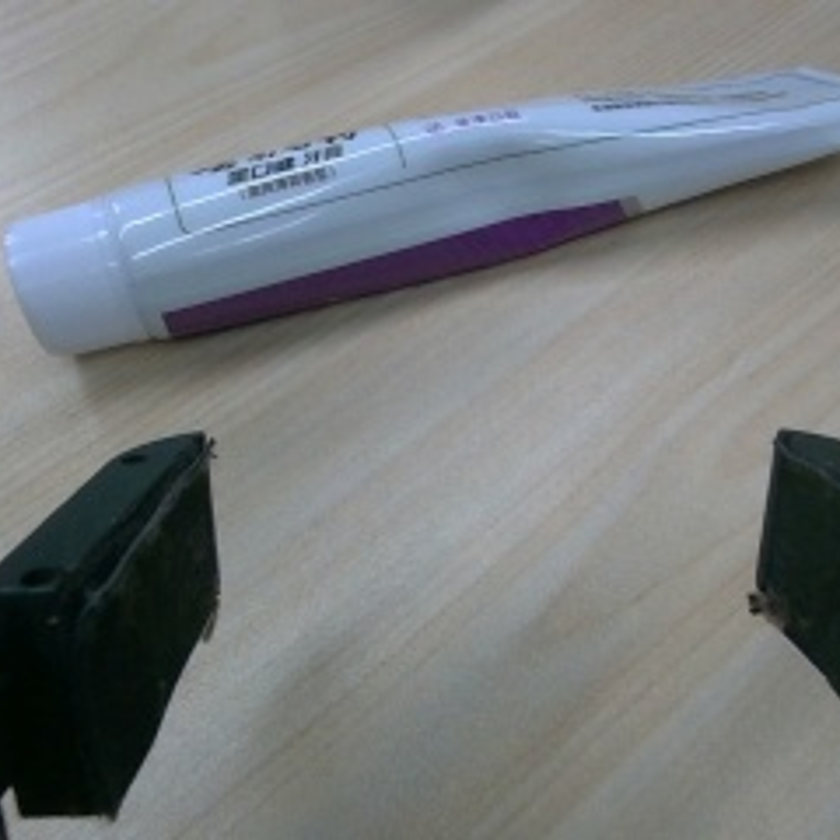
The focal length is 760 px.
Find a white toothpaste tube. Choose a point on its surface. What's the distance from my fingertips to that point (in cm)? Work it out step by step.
Where the fingertips would meet: pixel (495, 470), depth ≈ 11.4 cm
White toothpaste tube: pixel (365, 211), depth ≈ 14.7 cm
Forward = object depth − fingertip depth = 14.7 − 11.4 = 3.3 cm
Right of the fingertips ≈ -2.2 cm
Down from the fingertips ≈ -4.8 cm
Distance = √(forward² + right² + down²) = √(3.3² + (-2.2)² + (-4.8)²) = 6.2 cm
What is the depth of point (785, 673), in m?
0.125
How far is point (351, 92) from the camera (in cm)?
20.3
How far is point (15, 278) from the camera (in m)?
0.137
